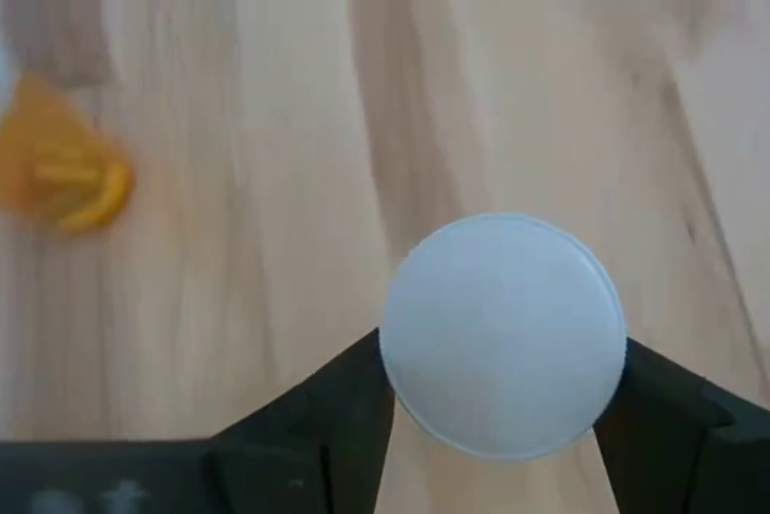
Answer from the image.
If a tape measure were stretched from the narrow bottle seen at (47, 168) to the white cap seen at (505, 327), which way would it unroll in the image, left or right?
right

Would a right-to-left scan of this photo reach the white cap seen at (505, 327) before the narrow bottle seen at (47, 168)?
yes

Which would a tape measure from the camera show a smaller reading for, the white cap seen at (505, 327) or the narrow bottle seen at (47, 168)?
the white cap

